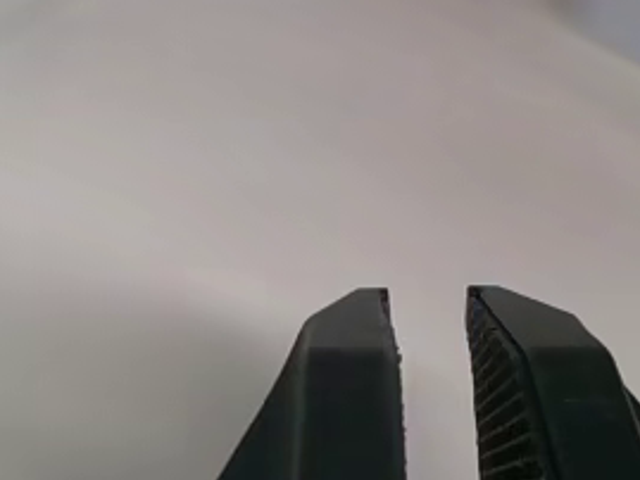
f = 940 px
### What depth does the camera see the spot at (546, 462) at? Measure in mm.
It's 67 millimeters away.

### What depth does the camera see the spot at (365, 329) at? Measure in mm.
It's 83 millimeters away.

### What depth does the camera see the spot at (541, 400) at? Measure in mm.
It's 72 millimeters away.

